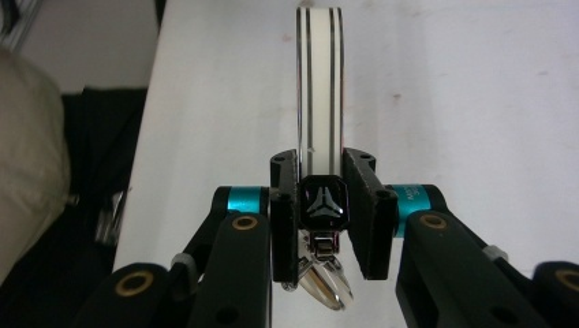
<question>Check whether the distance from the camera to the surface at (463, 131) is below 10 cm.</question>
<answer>No.</answer>
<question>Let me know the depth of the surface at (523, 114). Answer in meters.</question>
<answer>0.289 m.</answer>
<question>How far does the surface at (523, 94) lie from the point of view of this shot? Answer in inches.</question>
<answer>11.7 in.</answer>
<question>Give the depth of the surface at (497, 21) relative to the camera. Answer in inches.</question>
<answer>13.1 in.</answer>
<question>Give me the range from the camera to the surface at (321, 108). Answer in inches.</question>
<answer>4.1 in.</answer>
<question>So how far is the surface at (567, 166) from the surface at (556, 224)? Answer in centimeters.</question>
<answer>5.9 cm.</answer>
